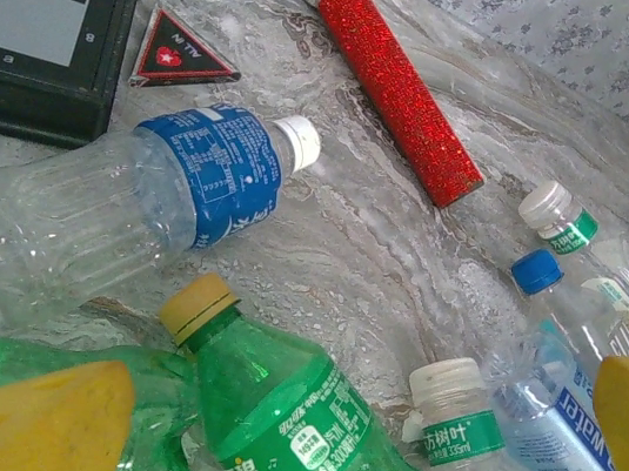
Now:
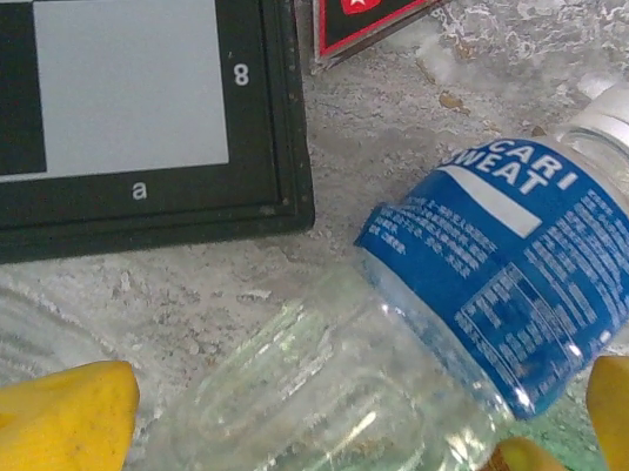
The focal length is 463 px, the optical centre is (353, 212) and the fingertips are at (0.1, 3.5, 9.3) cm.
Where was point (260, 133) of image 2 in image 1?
[91, 62]
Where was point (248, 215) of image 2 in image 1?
[70, 89]
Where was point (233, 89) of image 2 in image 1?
[83, 41]
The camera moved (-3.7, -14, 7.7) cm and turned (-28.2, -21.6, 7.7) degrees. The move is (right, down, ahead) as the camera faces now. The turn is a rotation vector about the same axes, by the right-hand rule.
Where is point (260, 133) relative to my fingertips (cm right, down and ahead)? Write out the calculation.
In image 1: (91, 62)
Lens distortion: small
With the camera's turn undone = (91, 62) rotated by (28.2, 21.6, -7.7) degrees = (212, -176)
Shift in y = -176 - 133 = -309 px
Pixels from centre = -176 - 212 = -388 px
Depth = (focal length * move down - pixels from centre * move ahead) / shift = (463 * (-14) - (-388) * 7.7) / (-309) = (-6482 - (-2987.6)) / (-309) = -3494.4 / (-309) = 11.3 cm
Right of the camera = (x - centre x) * depth / focal length = (260 - 353) * 11.3 / 463 = -2.3 cm
Down from the camera = (y - centre y) * depth / focal length = (133 - 212) * 11.3 / 463 = -1.9 cm
From the fingertips = (right, down, depth) - fingertips = (-2.3, -1.9, 11.3) - (0.1, 3.5, 9.3) = (-2.4, -5.4, 2.0) cm
Between the fingers? no
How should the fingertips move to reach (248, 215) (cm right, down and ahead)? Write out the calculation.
In image 1: (70, 89)
Lens distortion: small
With the camera's turn undone = (70, 89) rotated by (28.2, 21.6, -7.7) degrees = (204, -133)
Shift in y = -133 - 215 = -348 px
Pixels from centre = -133 - 212 = -345 px
Depth = (focal length * move down - pixels from centre * move ahead) / shift = (463 * (-14) - (-345) * 7.7) / (-348) = (-6482 - (-2656.5)) / (-348) = -3825.5 / (-348) = 11.0 cm
Right of the camera = (x - centre x) * depth / focal length = (248 - 353) * 11.0 / 463 = -2.5 cm
Down from the camera = (y - centre y) * depth / focal length = (215 - 212) * 11.0 / 463 = 0.1 cm
From the fingertips = (right, down, depth) - fingertips = (-2.5, 0.1, 11.0) - (0.1, 3.5, 9.3) = (-2.6, -3.4, 1.7) cm
Between the fingers? no
